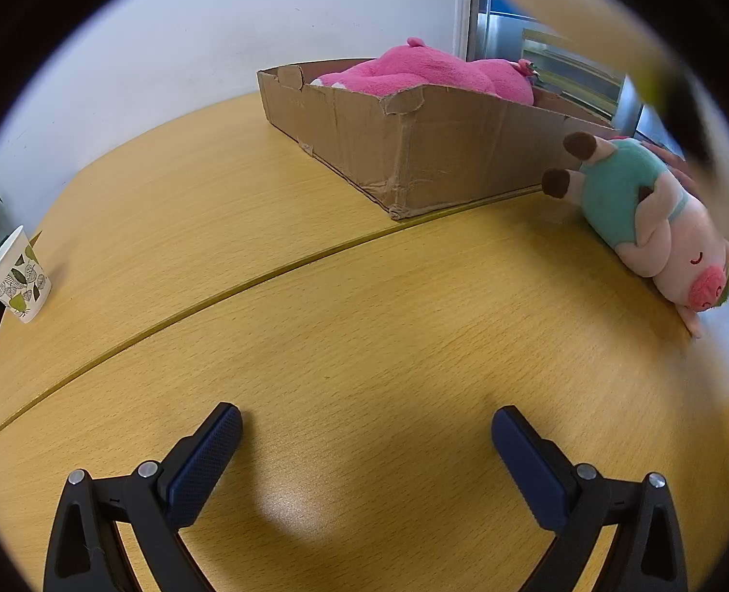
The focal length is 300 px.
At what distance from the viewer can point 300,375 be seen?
0.13 m

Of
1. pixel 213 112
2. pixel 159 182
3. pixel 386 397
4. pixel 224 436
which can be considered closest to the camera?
pixel 224 436

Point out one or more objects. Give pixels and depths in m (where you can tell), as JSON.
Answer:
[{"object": "pink plush toy", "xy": [426, 77]}, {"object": "teal shirt", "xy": [615, 196]}, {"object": "leaf-print paper cup", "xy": [18, 277]}, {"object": "cardboard box", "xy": [441, 149], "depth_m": 0.172}]

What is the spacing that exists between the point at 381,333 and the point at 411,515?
84 millimetres

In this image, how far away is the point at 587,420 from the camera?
0.11 metres

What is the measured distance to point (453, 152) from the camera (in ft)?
0.58

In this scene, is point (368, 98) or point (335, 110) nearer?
point (368, 98)

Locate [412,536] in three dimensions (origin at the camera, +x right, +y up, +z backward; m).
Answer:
(0.018, -0.089, -0.083)

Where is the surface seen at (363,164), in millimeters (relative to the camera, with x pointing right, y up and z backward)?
(-1, 94, -196)

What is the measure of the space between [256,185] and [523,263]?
220 millimetres

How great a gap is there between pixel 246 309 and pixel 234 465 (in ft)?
0.26

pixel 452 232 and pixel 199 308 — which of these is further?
pixel 452 232

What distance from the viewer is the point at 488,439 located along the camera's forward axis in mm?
108

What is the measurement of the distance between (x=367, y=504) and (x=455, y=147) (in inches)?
8.15

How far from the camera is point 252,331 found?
14.1cm

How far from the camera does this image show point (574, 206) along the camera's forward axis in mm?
240

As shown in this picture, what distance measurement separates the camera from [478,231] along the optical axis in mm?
196

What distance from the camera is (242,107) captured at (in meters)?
0.50
